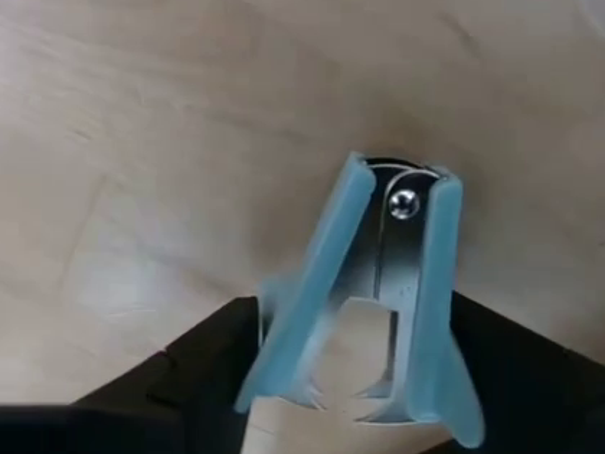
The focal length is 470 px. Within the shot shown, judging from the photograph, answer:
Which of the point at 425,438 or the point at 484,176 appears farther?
the point at 425,438

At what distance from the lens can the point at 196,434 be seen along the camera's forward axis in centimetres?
6.2

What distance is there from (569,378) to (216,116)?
2.80 inches

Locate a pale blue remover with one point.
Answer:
[372,301]

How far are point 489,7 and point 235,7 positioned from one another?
0.04 meters

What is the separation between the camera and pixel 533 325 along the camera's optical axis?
0.372 feet

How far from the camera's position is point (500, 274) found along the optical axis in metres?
0.10

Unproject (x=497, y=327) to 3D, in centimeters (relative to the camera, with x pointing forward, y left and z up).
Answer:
(8.3, -3.4, -1.8)

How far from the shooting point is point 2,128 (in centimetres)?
9.6

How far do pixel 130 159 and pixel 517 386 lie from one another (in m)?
0.08

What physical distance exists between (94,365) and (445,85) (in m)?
0.14

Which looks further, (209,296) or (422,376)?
(209,296)

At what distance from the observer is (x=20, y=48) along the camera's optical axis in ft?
0.27

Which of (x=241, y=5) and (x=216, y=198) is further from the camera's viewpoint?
(x=216, y=198)

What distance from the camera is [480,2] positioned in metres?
0.07

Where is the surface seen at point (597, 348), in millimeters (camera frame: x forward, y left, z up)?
(116, -73, -30)

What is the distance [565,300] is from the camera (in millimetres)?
107

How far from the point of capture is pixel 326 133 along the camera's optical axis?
8.7 cm
